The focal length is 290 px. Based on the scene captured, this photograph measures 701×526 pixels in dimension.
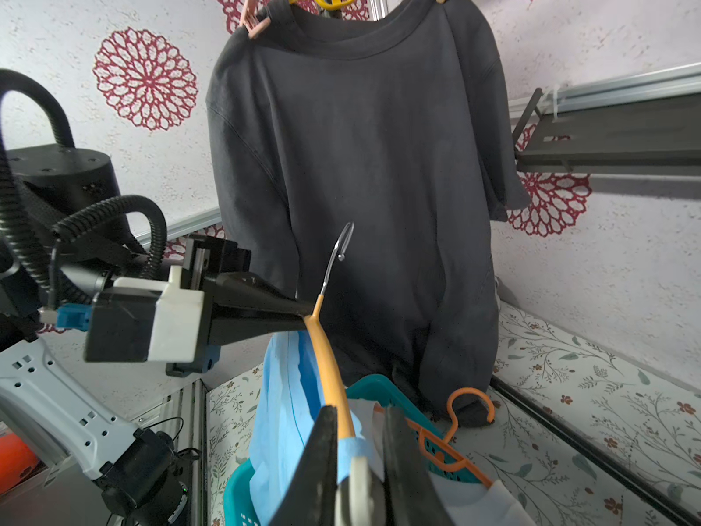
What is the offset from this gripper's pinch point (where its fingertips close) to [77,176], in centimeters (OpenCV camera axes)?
(-16.8, -9.7, 8.5)

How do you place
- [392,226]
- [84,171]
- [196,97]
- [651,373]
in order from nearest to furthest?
[84,171], [392,226], [651,373], [196,97]

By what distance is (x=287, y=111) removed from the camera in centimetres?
36.4

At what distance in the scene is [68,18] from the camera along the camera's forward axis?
0.525 metres

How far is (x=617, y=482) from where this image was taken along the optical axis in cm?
36.2

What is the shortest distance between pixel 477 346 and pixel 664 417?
0.260 m

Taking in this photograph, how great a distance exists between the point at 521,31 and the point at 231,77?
47.2 cm

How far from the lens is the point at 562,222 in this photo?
1.774 feet

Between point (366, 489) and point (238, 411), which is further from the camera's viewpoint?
point (238, 411)

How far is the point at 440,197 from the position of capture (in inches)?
17.68

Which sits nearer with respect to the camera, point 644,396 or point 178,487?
point 644,396

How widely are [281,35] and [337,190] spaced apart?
7.09 inches

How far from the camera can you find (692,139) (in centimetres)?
28.9

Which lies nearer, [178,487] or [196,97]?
[178,487]

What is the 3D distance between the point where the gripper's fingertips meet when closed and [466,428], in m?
0.472

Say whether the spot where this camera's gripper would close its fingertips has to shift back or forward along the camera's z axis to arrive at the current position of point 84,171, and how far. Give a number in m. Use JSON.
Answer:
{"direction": "forward", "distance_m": 0.088}

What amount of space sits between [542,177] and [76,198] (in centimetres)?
65.6

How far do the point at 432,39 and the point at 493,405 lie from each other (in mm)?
510

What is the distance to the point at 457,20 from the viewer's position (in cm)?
36.9

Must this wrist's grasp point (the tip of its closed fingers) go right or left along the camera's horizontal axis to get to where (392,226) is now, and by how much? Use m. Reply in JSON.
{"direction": "right", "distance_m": 0.057}

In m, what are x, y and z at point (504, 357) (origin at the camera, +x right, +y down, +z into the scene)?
(0.308, 0.173, 0.574)

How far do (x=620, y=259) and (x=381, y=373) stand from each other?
17.53 inches

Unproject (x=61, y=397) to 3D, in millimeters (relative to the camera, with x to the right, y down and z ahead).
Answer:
(-376, 163, 402)

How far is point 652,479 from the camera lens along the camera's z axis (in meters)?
0.355

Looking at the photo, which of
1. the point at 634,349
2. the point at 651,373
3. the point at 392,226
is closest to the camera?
the point at 392,226

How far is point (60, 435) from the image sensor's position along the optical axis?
0.393m

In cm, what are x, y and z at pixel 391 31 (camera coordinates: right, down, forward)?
(5.2, -27.4, 36.6)
